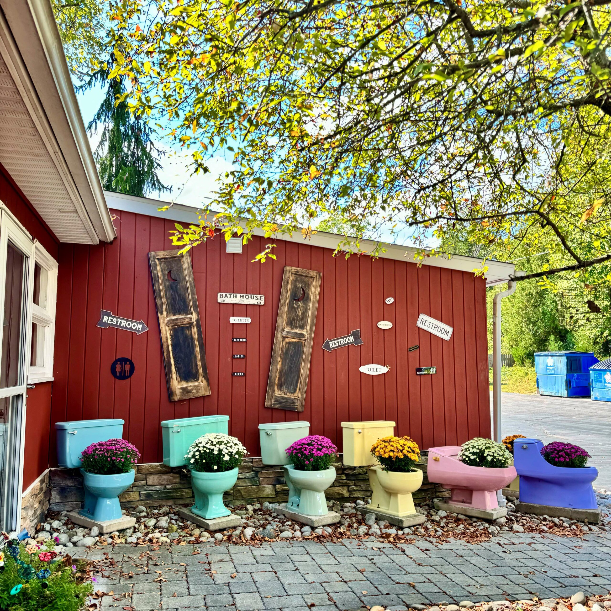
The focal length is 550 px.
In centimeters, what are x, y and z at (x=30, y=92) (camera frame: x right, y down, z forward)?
(-117, -91, 234)

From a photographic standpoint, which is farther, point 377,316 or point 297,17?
point 377,316

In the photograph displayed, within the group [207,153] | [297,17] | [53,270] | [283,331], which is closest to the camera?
[297,17]

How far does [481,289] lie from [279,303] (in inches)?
107

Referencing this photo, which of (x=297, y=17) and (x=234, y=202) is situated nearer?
(x=297, y=17)

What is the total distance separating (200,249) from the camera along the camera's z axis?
5.69 meters

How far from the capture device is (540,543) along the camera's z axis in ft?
15.2

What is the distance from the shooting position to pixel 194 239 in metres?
5.29

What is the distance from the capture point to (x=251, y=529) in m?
4.64

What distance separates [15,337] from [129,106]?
1819mm

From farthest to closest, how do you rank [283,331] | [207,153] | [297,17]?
[283,331] → [207,153] → [297,17]

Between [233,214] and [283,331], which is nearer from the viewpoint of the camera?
[233,214]

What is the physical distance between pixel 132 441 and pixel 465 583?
3.22m

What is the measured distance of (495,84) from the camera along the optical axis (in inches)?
185

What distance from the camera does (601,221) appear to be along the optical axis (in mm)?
6008

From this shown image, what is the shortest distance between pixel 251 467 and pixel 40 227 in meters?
3.02

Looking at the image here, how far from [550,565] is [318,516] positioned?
1.90 metres

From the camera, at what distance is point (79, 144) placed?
9.68ft

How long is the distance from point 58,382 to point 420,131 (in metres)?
3.93

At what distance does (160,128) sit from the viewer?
4.58 meters

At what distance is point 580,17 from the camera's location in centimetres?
270

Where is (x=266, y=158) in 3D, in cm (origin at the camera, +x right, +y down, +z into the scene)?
(-30, -112, 416)

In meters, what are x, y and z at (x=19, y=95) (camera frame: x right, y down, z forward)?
(-1.24, -0.91, 2.37)
